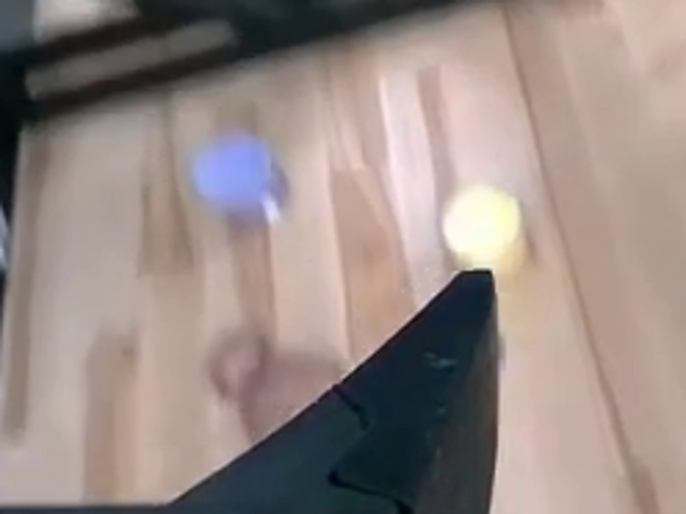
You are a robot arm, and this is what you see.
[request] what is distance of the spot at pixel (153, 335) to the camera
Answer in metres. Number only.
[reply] 0.612
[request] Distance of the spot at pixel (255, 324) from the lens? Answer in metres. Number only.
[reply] 0.591
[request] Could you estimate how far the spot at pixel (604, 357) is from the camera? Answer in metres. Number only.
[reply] 0.505
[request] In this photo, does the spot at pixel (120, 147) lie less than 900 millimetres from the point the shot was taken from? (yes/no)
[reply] yes
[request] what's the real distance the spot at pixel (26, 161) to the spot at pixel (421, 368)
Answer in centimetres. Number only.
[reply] 68.2
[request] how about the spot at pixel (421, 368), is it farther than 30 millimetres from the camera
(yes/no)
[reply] yes
